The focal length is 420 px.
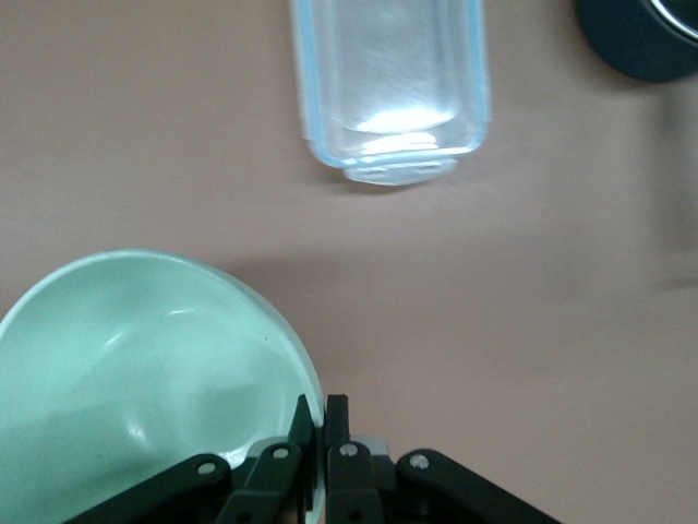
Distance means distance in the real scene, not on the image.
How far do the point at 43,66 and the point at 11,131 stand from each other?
0.214 feet

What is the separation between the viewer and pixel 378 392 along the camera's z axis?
401 millimetres

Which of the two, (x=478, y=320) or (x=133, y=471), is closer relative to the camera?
(x=133, y=471)

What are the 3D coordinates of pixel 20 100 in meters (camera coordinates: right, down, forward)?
(-0.295, -0.145, 0.372)

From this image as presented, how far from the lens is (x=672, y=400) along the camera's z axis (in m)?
0.397

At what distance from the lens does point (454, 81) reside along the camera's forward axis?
0.314 m

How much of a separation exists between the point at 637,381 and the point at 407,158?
310 mm

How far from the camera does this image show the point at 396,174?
330 millimetres

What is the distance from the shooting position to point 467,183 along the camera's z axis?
380 mm

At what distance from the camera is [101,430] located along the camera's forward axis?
0.584ft

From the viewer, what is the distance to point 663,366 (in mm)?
394

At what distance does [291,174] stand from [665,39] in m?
0.296

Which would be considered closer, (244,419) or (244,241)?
(244,419)

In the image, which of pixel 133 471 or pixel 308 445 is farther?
pixel 133 471

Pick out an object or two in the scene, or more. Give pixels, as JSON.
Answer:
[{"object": "container", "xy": [386, 82]}]

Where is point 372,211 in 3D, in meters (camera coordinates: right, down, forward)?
(0.019, -0.048, 0.385)

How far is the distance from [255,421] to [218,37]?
32.8 centimetres

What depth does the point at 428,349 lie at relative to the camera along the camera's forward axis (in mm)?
399
